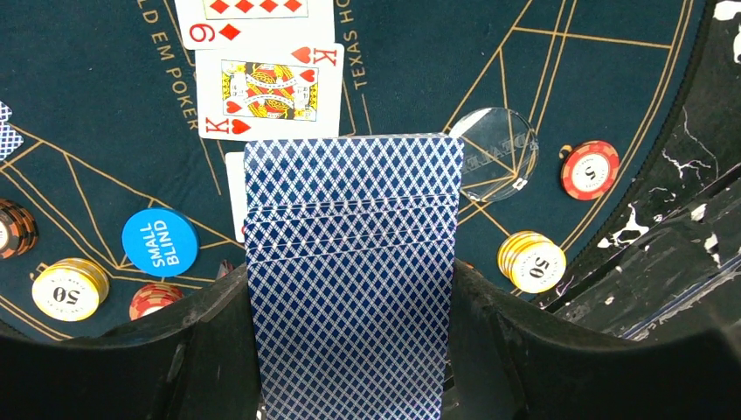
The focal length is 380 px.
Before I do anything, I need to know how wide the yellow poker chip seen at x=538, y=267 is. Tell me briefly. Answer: Around 40 millimeters, I'd say.
